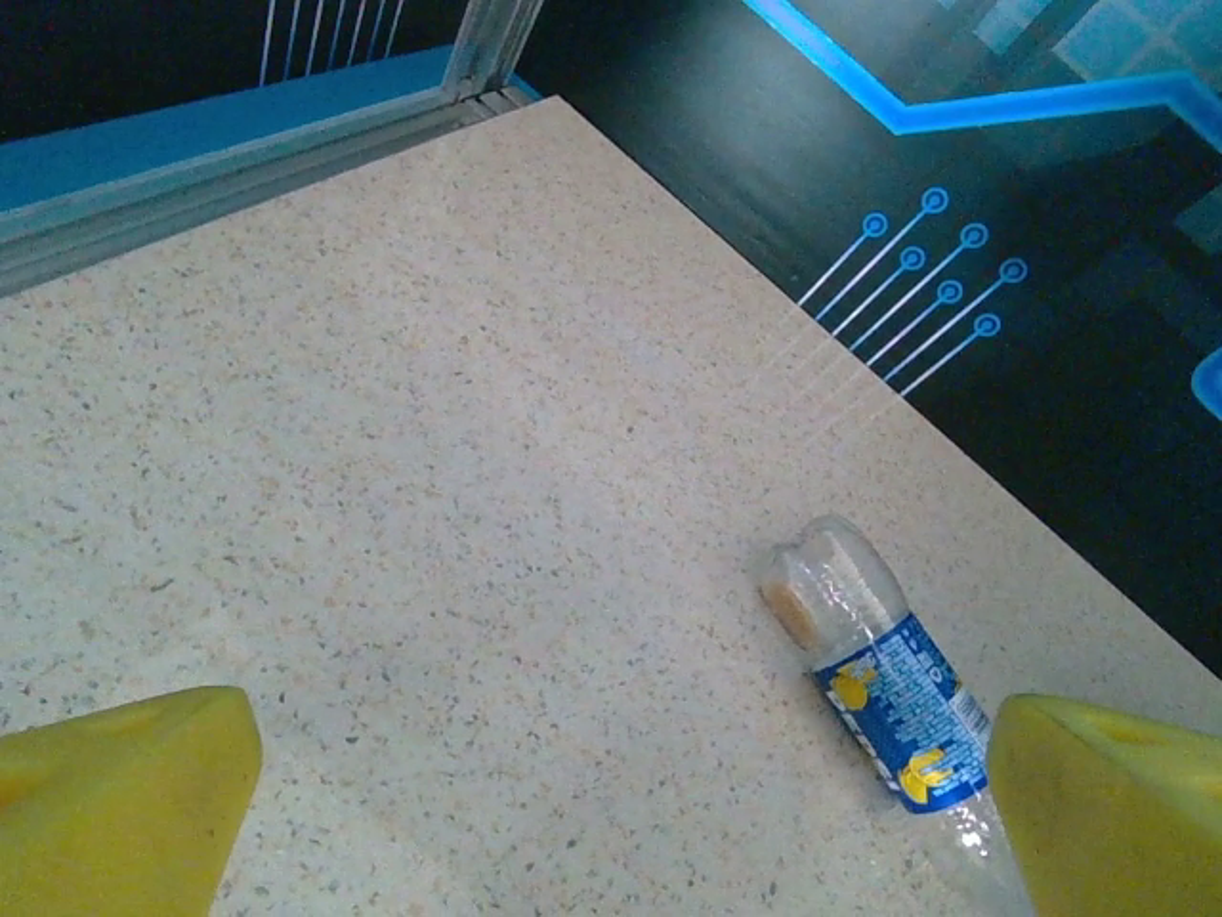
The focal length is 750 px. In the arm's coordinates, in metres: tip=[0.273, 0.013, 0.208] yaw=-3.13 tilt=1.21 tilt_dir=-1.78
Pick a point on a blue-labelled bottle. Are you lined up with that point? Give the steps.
Blue-labelled bottle: at (892, 688)
Going straight down, the gripper lands at: (297, 913)
Error right in the image ≈ 0.228 m
Error up in the image ≈ 0.101 m
Image right, in the arm's axes = (cos(yaw), sin(yaw)) = (cos(-3.13), sin(-3.13)) = (-1.000, -0.012)
Image up, in the arm's axes = (-sin(yaw), cos(yaw)) = (0.012, -1.000)
Move = error right × image right + error up × image up = 0.228 × (-1.000, -0.012) + 0.101 × (0.012, -1.000) = (-0.227, -0.104) m
Goal = tip + move = (0.273, 0.013) + (-0.227, -0.104) = (0.046, -0.091) m
Distance to move = √((-0.227)² + (-0.104)²) = 0.250 m
Lined up (within 0.02 m)? 0.250 ≥ 0.02, so no
